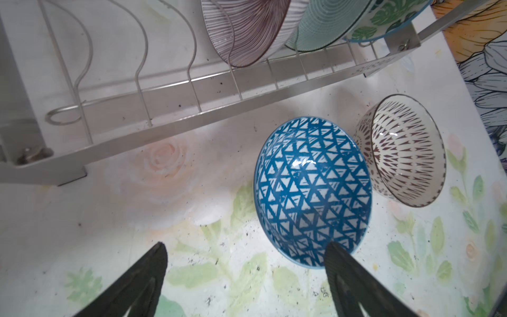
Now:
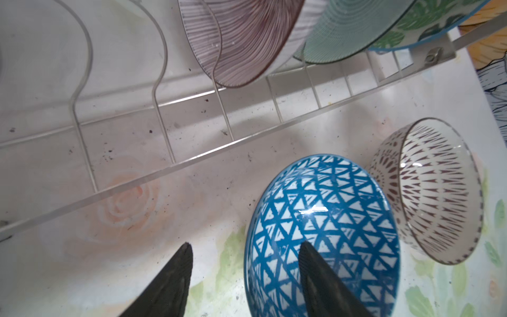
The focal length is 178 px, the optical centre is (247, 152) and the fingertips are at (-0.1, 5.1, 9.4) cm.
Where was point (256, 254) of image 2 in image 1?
[262, 197]
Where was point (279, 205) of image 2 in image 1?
[279, 164]
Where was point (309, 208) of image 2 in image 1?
[303, 168]
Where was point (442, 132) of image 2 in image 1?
[412, 107]
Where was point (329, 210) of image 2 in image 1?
[319, 169]
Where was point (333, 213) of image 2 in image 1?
[323, 171]
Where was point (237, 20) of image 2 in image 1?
[245, 19]
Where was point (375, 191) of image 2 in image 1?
[352, 147]
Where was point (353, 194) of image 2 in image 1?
[337, 152]
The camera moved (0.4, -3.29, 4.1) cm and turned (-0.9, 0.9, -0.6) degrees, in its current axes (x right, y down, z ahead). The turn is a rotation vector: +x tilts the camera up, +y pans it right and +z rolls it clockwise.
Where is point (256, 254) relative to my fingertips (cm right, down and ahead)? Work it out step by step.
In image 1: (262, 197)
Lens distortion: small
With the camera's turn undone = (262, 197) rotated by (0.9, -0.9, 0.6) degrees = (259, 194)
Shift in y = 194 - 254 = -60 px
Pixels from centre = 194 - 152 = 42 px
Depth = (focal length * move down - pixels from centre * move ahead) / shift = (178 * (-3.29) - 42 * 4.1) / (-60) = (-585.62 - 172.2) / (-60) = -757.82 / (-60) = 12.6 cm
Right of the camera ~ 0.7 cm
Down from the camera ~ 6.7 cm
Offset = (right, down, depth) - fingertips = (0.7, 6.7, 12.6) - (-0.1, 5.1, 9.4) = (0.8, 1.6, 3.2) cm
Would closing now pinch that exact spot? no
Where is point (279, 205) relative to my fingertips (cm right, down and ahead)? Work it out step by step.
In image 1: (279, 164)
Lens distortion: small
With the camera's turn undone = (279, 164) rotated by (0.9, -0.9, 0.6) degrees = (276, 161)
Shift in y = 161 - 205 = -44 px
Pixels from centre = 161 - 152 = 9 px
Depth = (focal length * move down - pixels from centre * move ahead) / shift = (178 * (-3.29) - 9 * 4.1) / (-44) = (-585.62 - 36.9) / (-44) = -622.52 / (-44) = 14.1 cm
Right of the camera ~ 2.6 cm
Down from the camera ~ 4.0 cm
Offset = (right, down, depth) - fingertips = (2.6, 4.0, 14.1) - (-0.1, 5.1, 9.4) = (2.7, -1.1, 4.7) cm
Would closing now pinch that exact spot? no
